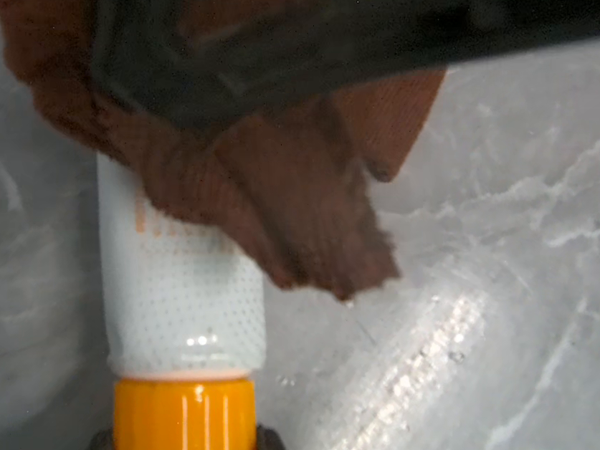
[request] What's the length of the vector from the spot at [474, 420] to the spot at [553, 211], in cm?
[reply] Around 5.6 centimeters.
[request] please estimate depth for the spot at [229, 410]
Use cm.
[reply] Around 9.2 centimeters.
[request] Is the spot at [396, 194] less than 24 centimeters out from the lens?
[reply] Yes.
